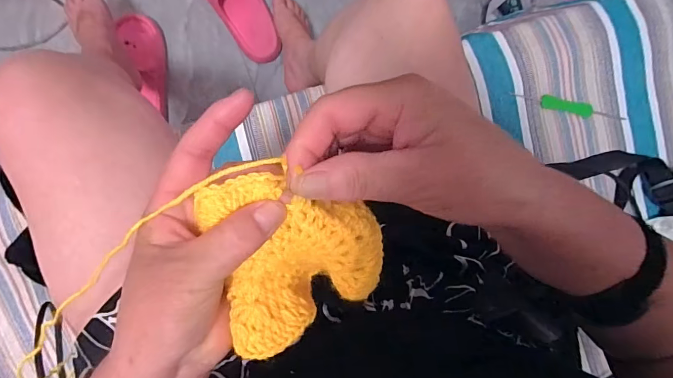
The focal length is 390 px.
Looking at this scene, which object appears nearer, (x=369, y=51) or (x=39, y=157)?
(x=39, y=157)

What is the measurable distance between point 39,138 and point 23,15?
771 millimetres

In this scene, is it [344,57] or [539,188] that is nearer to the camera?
[539,188]

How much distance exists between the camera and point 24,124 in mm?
304

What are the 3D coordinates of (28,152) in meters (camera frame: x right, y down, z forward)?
(-0.242, -0.029, 0.308)

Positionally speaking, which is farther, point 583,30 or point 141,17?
point 141,17

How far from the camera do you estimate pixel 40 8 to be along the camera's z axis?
0.847m

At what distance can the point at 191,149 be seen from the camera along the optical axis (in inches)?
7.90

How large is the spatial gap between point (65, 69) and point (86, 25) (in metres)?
0.458

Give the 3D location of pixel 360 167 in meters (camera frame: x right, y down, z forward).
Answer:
(0.011, -0.010, 0.178)

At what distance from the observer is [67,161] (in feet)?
1.035

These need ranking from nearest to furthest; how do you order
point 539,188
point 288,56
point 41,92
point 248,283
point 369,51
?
point 539,188, point 248,283, point 41,92, point 369,51, point 288,56

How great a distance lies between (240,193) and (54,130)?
0.219m

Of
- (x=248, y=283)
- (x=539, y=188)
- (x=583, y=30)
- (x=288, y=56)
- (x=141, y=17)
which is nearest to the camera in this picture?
(x=539, y=188)

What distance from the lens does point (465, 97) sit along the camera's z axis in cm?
36.6

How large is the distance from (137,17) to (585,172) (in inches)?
35.07

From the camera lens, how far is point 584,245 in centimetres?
20.4

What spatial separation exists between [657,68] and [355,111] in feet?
1.666

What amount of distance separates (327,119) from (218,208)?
6.9cm

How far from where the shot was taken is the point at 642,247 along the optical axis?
21.9 centimetres

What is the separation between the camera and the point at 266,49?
890 mm

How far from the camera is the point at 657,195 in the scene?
0.483m

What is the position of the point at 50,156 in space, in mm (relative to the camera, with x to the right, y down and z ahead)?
(-226, -25, 311)
